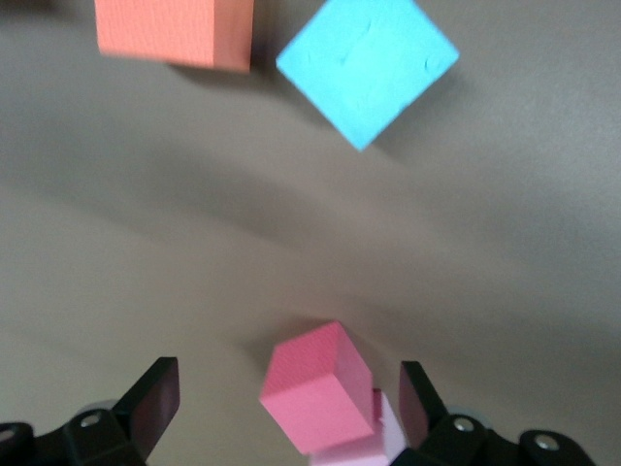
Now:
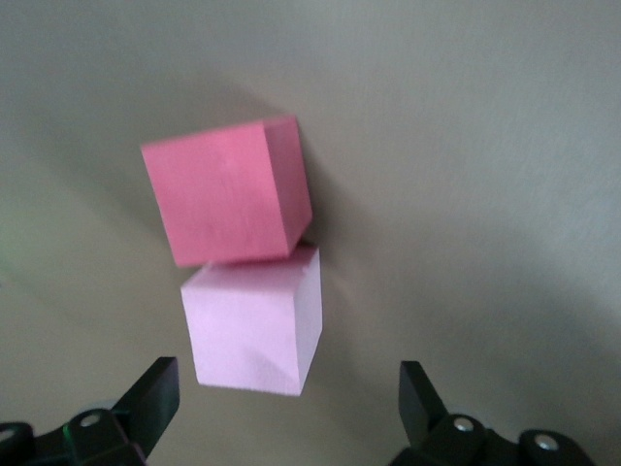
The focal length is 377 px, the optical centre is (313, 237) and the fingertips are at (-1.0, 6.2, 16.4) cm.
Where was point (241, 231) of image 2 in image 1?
[337, 427]
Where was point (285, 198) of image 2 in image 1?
[355, 393]
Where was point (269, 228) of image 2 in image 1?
[353, 419]
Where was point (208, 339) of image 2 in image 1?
out of view
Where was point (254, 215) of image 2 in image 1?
[342, 415]
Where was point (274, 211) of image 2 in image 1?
[353, 409]
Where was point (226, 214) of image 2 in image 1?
[325, 421]
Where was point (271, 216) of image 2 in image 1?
[353, 415]
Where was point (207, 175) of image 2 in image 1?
[306, 404]
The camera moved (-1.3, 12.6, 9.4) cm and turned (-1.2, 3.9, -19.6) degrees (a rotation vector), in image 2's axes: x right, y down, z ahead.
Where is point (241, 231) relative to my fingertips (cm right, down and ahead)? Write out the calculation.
In image 1: (337, 427)
Lens distortion: small
Corrected for the turn = (337, 427) rotated by (1.2, -3.9, 19.6) degrees = (248, 411)
Disparity in y = 411 - 231 = 180 px
Pixels from centre = 411 - 237 = 174 px
Depth = (focal length * move down - pixels from centre * move ahead) / disparity = (377 * 12.6 - 174 * 9.4) / 180 = (4750.2 - 1635.6) / 180 = 3114.6 / 180 = 17.3 cm
Right of the camera = (x - centre x) * depth / focal length = (241 - 313) * 17.3 / 377 = -3.3 cm
Down from the camera = (y - centre y) * depth / focal length = (231 - 237) * 17.3 / 377 = -0.3 cm
From the fingertips = (right, down, depth) - fingertips = (-3.3, -0.3, 17.3) - (-1.0, 6.2, 16.4) = (-2.3, -6.5, 0.9) cm
Is that point where the fingertips would close? no
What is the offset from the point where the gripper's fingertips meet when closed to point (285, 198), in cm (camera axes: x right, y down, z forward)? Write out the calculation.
In image 1: (355, 393)
Lens distortion: small
Corrected for the turn = (355, 393) rotated by (1.2, -3.9, 19.6) degrees = (277, 385)
Disparity in y = 385 - 198 = 187 px
Pixels from centre = 385 - 237 = 148 px
Depth = (focal length * move down - pixels from centre * move ahead) / disparity = (377 * 12.6 - 148 * 9.4) / 187 = (4750.2 - 1391.2) / 187 = 3359 / 187 = 18.0 cm
Right of the camera = (x - centre x) * depth / focal length = (285 - 313) * 18.0 / 377 = -1.3 cm
Down from the camera = (y - centre y) * depth / focal length = (198 - 237) * 18.0 / 377 = -1.9 cm
From the fingertips = (right, down, depth) - fingertips = (-1.3, -1.9, 18.0) - (-1.0, 6.2, 16.4) = (-0.3, -8.1, 1.6) cm
Is that point where the fingertips would close? no
